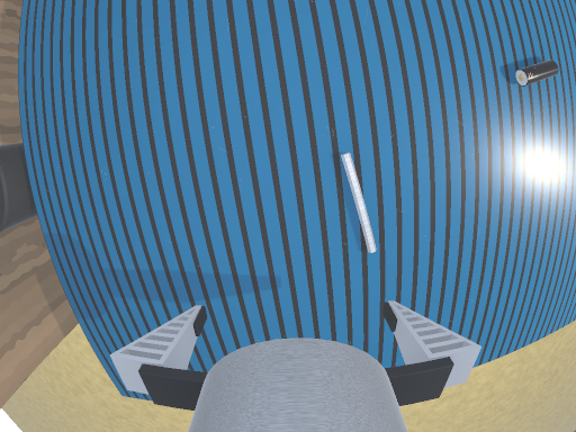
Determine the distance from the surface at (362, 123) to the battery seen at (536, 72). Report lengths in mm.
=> ~158 mm
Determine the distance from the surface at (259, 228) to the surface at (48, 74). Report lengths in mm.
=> ~229 mm
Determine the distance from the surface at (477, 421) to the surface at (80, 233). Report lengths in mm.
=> ~2429 mm
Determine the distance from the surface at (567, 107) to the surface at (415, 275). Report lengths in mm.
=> ~223 mm
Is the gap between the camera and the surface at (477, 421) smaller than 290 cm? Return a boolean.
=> true
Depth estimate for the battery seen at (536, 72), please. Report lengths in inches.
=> ~5.5 in
